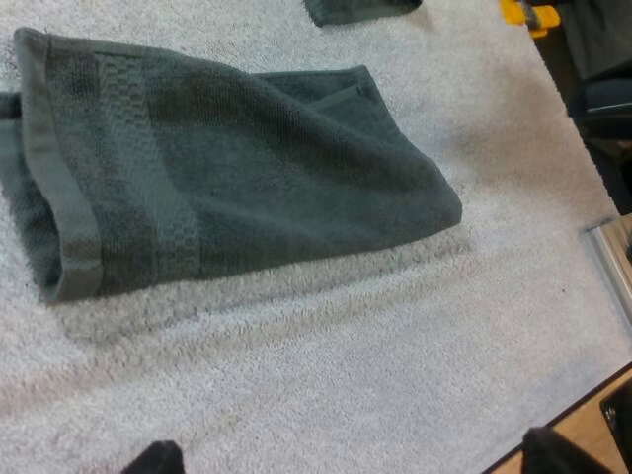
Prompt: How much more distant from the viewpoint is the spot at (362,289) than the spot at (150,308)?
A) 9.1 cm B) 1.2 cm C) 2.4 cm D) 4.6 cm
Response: A)

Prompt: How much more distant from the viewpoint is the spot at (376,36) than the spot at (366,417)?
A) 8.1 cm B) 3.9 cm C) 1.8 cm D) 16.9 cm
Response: A)

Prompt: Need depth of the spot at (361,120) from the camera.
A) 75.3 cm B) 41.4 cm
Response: B)

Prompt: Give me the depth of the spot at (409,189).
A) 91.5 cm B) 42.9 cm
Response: B)

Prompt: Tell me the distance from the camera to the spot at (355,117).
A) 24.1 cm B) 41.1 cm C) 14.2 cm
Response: B)

